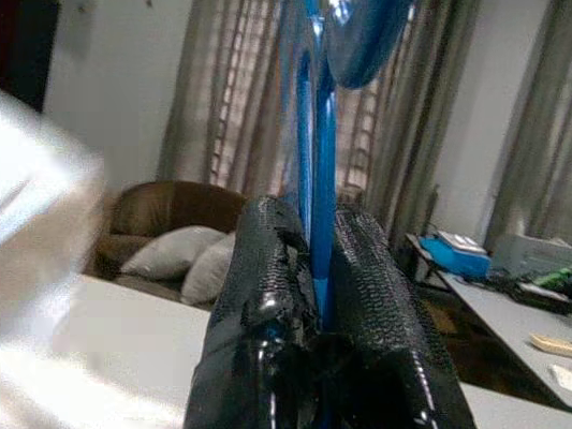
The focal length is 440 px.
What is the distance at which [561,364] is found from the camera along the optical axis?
2.869 feet

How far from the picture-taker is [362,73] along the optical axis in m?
0.058

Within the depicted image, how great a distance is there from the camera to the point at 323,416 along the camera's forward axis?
0.063 meters

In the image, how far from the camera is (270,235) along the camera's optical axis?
2.73 inches

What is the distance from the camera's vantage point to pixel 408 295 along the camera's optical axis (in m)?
0.066

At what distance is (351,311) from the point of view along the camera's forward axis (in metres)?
0.063

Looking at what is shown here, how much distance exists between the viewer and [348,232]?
0.239 ft

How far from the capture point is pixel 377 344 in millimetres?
59

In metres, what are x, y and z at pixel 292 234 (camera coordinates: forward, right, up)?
(0.071, 0.001, -0.003)

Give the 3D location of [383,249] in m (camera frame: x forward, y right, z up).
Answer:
(0.072, 0.016, -0.006)

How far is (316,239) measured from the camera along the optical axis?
0.234 ft

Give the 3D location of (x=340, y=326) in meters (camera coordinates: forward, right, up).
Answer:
(0.063, 0.008, -0.016)
